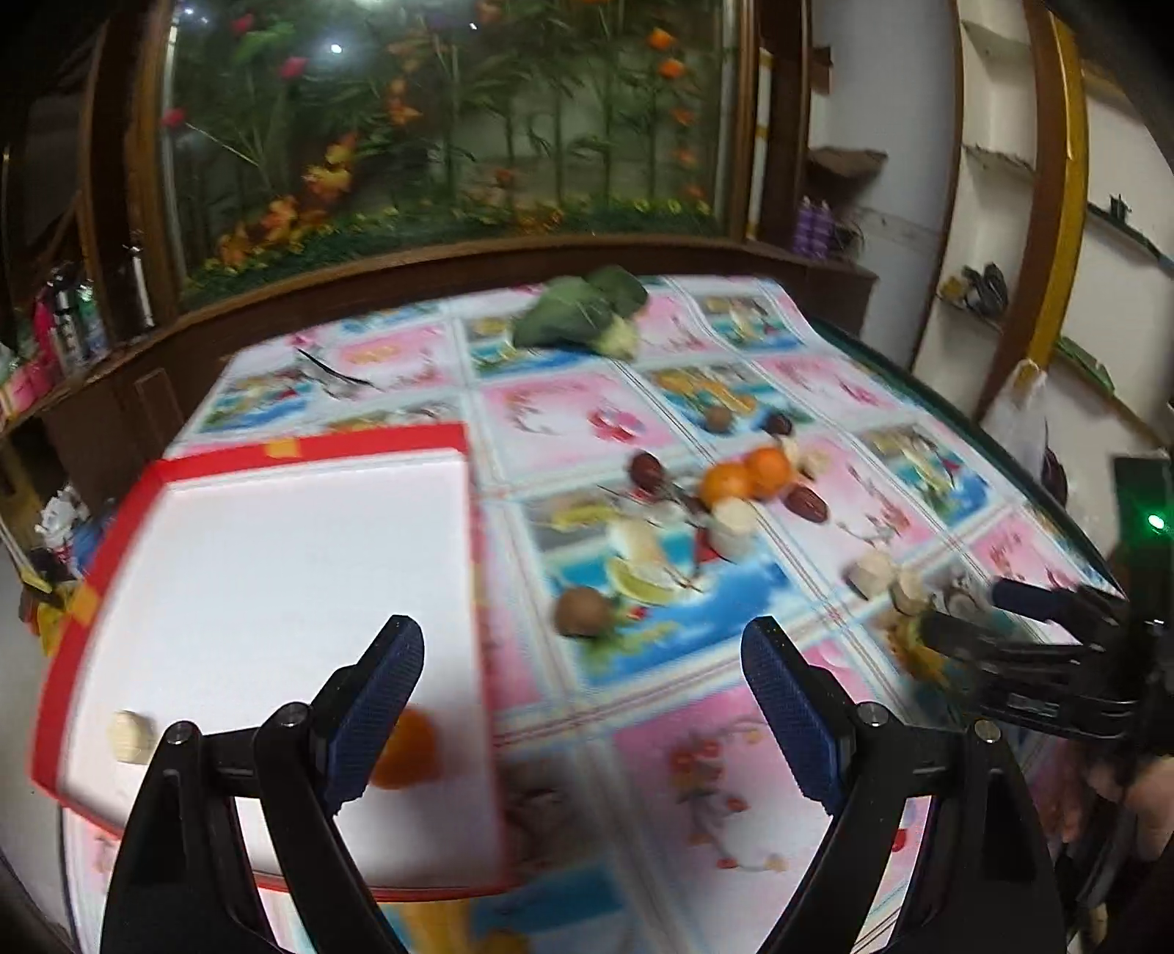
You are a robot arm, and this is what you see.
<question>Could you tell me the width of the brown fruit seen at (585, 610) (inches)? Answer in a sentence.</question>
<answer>The breadth of the brown fruit seen at (585, 610) is about 1.0 in.</answer>
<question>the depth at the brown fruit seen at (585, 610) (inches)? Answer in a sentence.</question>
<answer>The brown fruit seen at (585, 610) is at a depth of 7.1 in.</answer>
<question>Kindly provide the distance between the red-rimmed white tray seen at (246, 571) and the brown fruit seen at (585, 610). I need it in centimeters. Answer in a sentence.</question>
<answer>distance from the red-rimmed white tray seen at (246, 571) to the brown fruit seen at (585, 610) is roughly 18.2 cm</answer>
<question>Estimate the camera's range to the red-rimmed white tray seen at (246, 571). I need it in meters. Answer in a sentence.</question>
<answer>The red-rimmed white tray seen at (246, 571) is at a depth of 0.193 m.</answer>
